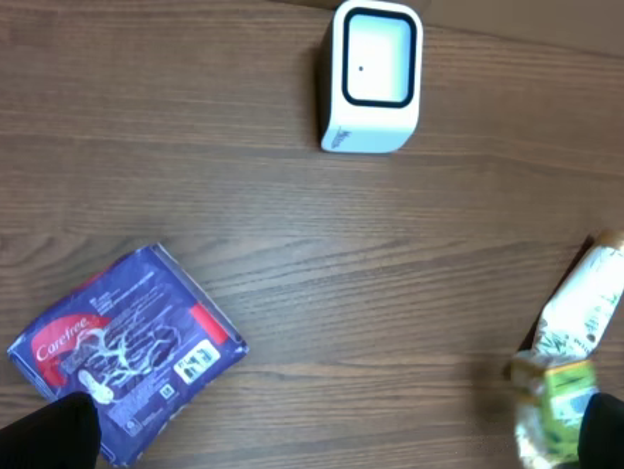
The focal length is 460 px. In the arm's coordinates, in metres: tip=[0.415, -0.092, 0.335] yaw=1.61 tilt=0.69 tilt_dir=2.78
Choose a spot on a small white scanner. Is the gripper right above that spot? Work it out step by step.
Small white scanner: pixel (368, 71)
Going straight down, the gripper lands at: (218, 355)
Gap right in the image ≈ 0.119 m
Gap up in the image ≈ 0.256 m
Image right, in the arm's axes = (cos(yaw), sin(yaw)) = (cos(1.61), sin(1.61)) = (-0.039, 0.999)
Image up, in the arm's axes = (-sin(yaw), cos(yaw)) = (-0.999, -0.039)
Move = gap right × image right + gap up × image up = 0.119 × (-0.039, 0.999) + 0.256 × (-0.999, -0.039) = (-0.260, 0.109) m
Target = tip + move = (0.415, -0.092) + (-0.260, 0.109) = (0.155, 0.017) m
Distance to move = √((-0.260)² + 0.109²) = 0.282 m
Lined up (within 0.02 m)? 0.282 ≥ 0.02, so no
